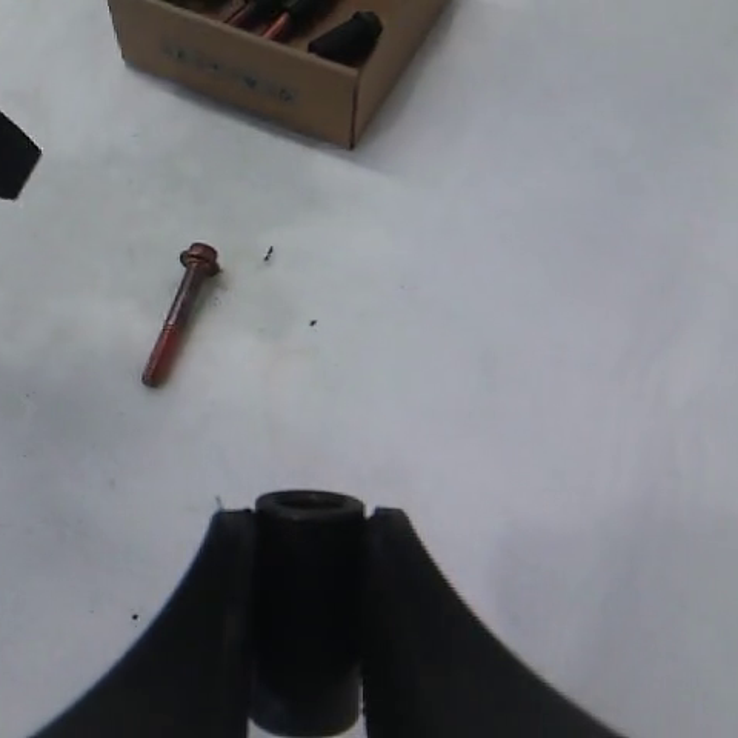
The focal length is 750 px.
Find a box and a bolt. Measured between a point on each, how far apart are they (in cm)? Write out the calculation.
Box: pixel (322, 99), depth ≈ 39.3 cm
Bolt: pixel (199, 260), depth ≈ 36.7 cm
Offset in the image plane ≈ 10.6 cm
Depth offset = 39.3 - 36.7 = 2.6 cm
Distance = √(offset in the image plane² + depth offset²) = √(10.6² + 2.6²) = 10.9 cm
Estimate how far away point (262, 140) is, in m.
0.417
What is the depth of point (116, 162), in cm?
40.8
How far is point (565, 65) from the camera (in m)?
0.446
